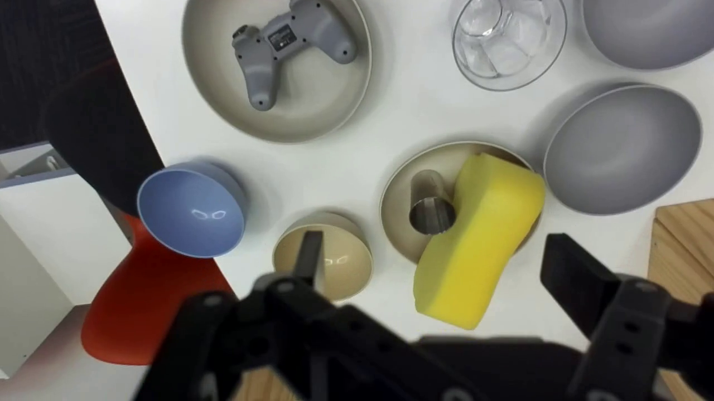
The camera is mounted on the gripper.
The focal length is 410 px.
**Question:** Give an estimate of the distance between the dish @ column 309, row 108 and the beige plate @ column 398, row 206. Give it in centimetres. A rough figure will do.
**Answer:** 20 cm

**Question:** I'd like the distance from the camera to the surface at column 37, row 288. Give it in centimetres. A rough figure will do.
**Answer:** 120 cm

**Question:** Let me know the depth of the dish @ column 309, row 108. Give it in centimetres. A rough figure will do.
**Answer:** 54 cm

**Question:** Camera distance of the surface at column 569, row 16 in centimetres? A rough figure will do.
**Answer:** 47 cm

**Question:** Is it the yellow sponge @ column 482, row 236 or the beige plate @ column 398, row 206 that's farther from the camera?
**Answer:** The beige plate

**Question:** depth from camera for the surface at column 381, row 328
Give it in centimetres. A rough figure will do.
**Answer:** 9 cm

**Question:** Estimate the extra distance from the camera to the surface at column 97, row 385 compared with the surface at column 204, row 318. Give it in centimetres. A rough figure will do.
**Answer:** 105 cm

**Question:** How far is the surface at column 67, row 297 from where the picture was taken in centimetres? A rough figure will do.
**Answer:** 129 cm

